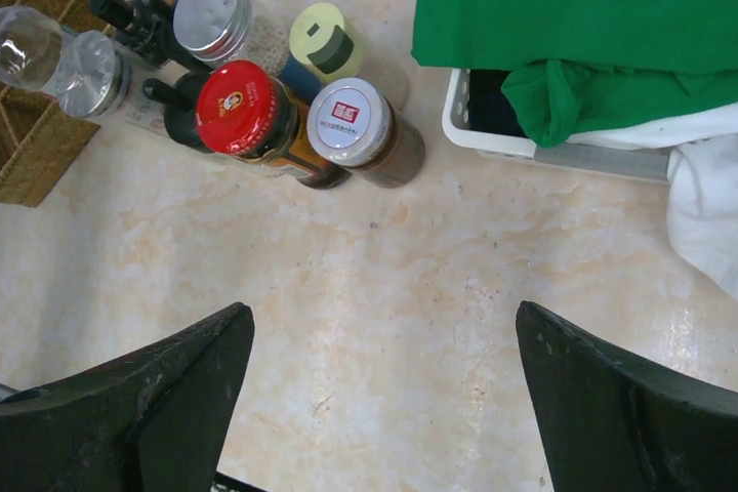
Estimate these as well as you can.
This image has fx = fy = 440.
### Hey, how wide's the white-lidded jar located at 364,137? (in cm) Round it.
approximately 6cm

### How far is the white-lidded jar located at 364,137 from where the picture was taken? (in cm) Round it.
approximately 31cm

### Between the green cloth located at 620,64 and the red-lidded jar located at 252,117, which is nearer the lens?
the green cloth

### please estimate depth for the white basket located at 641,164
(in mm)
approximately 251mm

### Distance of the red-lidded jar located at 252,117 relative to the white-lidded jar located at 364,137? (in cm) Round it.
approximately 8cm

